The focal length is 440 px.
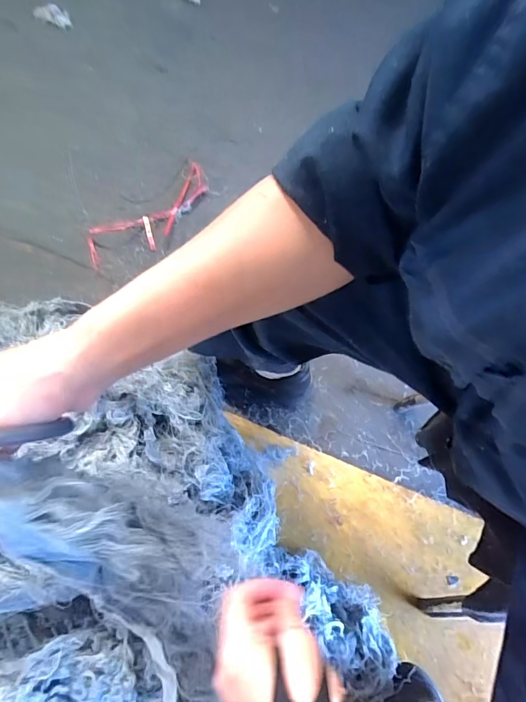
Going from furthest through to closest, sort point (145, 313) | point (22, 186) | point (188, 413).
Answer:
point (22, 186), point (188, 413), point (145, 313)

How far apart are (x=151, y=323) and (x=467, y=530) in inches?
26.98

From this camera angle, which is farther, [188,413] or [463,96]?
[188,413]

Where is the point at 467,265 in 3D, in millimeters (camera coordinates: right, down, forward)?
(109, -45, 246)

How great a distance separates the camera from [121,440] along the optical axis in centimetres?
61.4

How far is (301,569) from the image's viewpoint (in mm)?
643

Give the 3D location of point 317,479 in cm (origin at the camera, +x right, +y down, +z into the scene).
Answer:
(9.3, 22.0, 75.3)

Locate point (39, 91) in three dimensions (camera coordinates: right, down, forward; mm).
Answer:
(-542, -626, 1068)

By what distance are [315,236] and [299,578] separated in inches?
20.48

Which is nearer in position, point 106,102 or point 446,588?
point 446,588

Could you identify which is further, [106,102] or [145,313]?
[106,102]

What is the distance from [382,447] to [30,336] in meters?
0.61

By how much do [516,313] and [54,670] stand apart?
2.058 ft

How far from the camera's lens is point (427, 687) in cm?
59.6

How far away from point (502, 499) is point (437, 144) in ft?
0.96

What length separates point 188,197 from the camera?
0.98m

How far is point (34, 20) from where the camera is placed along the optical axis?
120.7 cm

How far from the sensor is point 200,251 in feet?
0.98

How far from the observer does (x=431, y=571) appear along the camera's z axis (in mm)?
715

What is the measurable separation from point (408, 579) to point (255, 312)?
0.60 meters

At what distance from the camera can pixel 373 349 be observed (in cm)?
39.3

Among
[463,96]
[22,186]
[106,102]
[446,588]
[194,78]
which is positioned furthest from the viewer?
[194,78]

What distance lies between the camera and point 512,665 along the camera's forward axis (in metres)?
0.36
